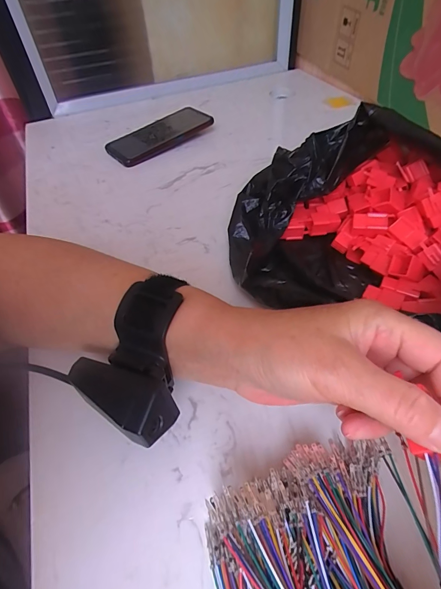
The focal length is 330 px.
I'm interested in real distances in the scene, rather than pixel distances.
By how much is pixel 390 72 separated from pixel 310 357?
58.0cm

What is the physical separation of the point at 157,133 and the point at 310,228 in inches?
11.52

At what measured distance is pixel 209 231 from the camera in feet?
1.190

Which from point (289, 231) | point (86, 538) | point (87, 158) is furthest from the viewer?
point (87, 158)

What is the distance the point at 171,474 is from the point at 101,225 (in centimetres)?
27.8

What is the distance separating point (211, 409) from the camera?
23.6cm

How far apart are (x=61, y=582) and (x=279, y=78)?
821 millimetres

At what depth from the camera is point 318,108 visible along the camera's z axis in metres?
0.614

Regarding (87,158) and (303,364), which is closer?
(303,364)

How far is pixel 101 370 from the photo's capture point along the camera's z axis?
202 millimetres

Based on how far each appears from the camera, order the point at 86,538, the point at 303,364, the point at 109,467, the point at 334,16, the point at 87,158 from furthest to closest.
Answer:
1. the point at 334,16
2. the point at 87,158
3. the point at 109,467
4. the point at 86,538
5. the point at 303,364

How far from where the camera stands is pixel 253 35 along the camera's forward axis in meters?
0.741

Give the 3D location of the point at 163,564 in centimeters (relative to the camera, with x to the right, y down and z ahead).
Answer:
(-3.1, 14.8, 18.1)

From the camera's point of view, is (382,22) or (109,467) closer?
(109,467)

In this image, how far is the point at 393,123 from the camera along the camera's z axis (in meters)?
0.308

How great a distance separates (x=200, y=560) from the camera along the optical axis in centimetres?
18.1

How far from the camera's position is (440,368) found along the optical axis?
0.515 ft

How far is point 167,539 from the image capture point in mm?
189

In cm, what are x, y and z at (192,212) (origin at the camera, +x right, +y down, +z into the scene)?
(-3.3, -9.7, 38.9)

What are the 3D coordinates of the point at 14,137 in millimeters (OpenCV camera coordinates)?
(-457, -349, 729)

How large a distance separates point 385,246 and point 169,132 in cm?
35.3

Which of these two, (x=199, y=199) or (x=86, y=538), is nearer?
(x=86, y=538)

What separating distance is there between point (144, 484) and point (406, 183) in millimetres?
360
